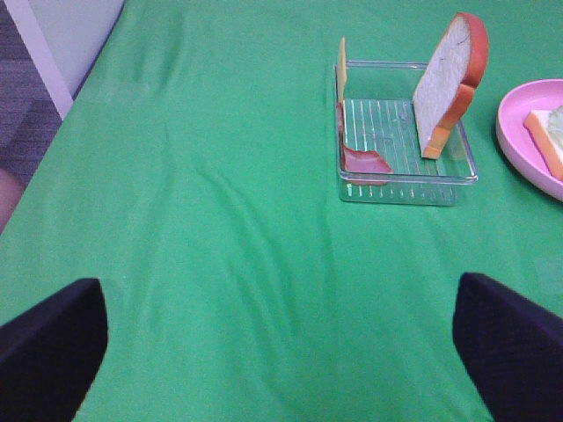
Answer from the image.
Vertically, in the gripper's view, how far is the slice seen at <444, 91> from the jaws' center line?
up: 0.3 inches
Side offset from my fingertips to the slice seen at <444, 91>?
right: 7.0 inches
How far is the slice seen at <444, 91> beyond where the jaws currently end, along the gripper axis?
roughly 14.3 inches
